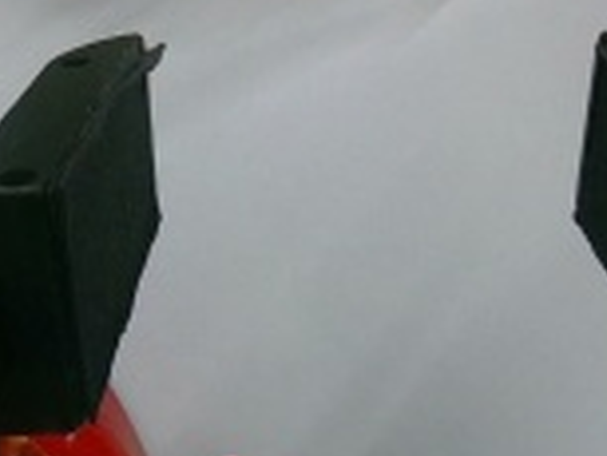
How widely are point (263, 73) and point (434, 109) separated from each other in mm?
43

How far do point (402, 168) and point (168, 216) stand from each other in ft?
0.179

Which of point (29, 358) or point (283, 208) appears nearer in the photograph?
point (29, 358)

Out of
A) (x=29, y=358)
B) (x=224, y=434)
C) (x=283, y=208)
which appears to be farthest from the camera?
(x=283, y=208)

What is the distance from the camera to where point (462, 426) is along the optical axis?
0.554ft

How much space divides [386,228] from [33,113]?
4.39 inches

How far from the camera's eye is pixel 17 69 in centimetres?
20.3

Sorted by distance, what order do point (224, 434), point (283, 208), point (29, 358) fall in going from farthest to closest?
point (283, 208) > point (224, 434) > point (29, 358)

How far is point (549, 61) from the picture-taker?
221mm

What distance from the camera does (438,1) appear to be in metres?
0.229

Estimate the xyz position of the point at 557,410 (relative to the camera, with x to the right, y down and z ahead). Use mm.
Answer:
(50, 35, 173)

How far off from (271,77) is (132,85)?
0.366 ft

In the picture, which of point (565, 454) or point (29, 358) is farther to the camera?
point (565, 454)

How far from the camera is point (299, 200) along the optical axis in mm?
192

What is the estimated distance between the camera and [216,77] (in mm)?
208

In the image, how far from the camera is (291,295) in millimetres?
180

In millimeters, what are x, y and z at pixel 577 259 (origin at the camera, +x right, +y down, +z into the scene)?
(61, 7, 191)

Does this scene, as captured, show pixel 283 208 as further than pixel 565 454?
Yes

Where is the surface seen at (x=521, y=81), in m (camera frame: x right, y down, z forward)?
(0.056, -0.038, 0.217)

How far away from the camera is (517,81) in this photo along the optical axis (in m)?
0.217

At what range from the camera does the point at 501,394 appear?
173 millimetres

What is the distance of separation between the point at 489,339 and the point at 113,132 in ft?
0.358

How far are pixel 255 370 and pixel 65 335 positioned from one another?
0.301 ft
